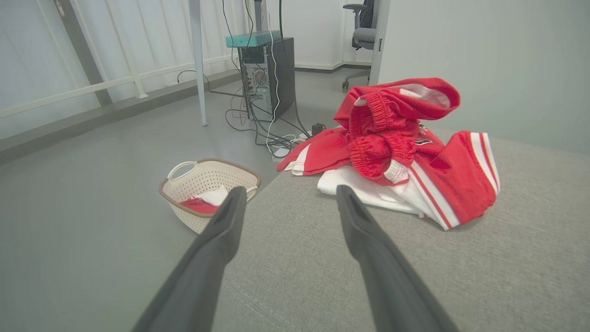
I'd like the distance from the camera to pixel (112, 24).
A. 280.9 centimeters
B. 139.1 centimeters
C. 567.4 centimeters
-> B. 139.1 centimeters
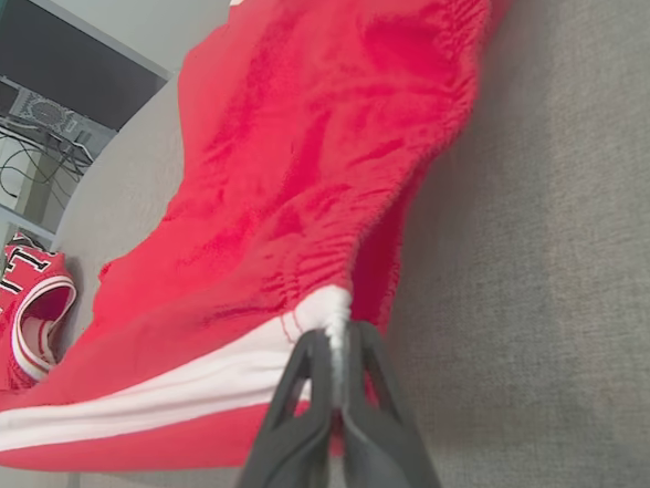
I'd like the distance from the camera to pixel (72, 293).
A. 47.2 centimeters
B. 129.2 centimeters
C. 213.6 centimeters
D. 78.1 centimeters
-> A. 47.2 centimeters
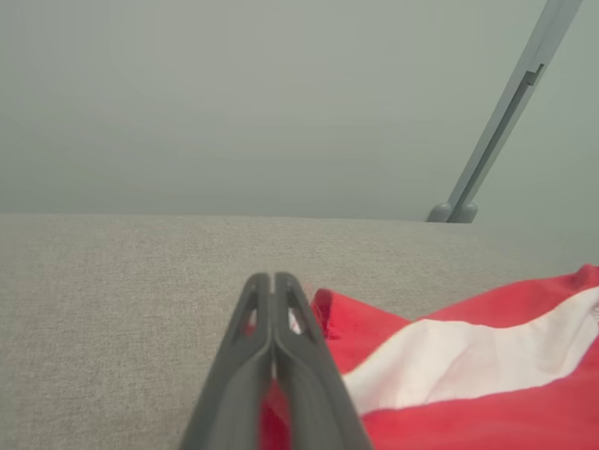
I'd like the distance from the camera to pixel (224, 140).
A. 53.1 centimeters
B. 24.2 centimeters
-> A. 53.1 centimeters
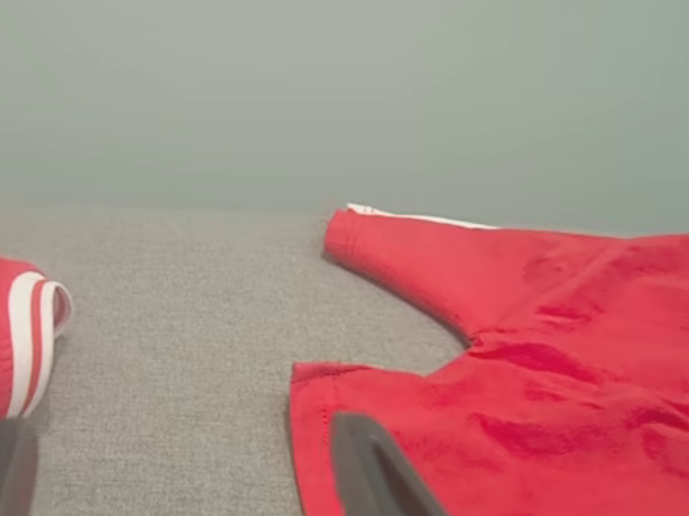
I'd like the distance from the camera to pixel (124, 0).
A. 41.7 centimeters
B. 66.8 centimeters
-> B. 66.8 centimeters
